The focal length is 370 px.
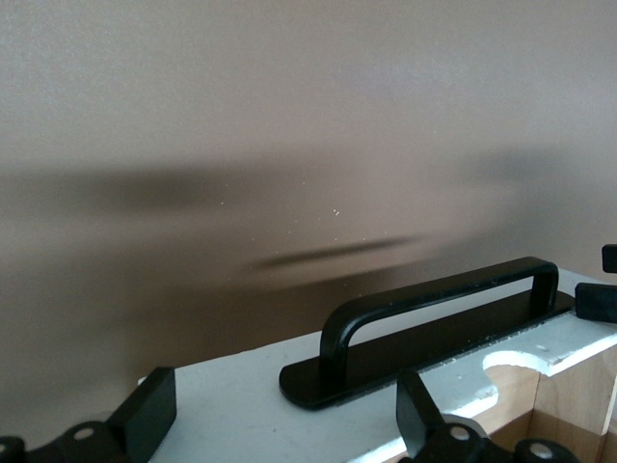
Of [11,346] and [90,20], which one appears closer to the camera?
[90,20]

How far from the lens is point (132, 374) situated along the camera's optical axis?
281 mm

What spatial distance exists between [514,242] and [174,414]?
461 millimetres

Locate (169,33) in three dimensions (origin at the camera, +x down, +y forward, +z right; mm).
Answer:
(-127, 232, -89)

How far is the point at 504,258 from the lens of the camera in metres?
0.477

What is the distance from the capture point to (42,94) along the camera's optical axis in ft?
0.690

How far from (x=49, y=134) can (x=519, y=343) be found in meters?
0.292

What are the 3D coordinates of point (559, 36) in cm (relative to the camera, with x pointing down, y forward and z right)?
(-22.1, 41.1, 27.5)

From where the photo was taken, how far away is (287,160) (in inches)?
11.61

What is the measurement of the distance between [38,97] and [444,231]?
0.367 meters

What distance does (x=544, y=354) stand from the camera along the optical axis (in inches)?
7.79

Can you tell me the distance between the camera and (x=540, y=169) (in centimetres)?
46.2

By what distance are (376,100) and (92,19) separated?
21.1cm

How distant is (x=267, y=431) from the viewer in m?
0.149

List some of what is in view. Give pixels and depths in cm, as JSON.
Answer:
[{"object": "panel", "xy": [231, 395], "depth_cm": 16.5}, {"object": "handle", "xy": [443, 288], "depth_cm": 19.1}]

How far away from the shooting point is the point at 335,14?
0.281 m

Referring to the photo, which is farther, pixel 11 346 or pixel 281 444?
pixel 11 346

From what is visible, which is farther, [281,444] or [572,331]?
[572,331]
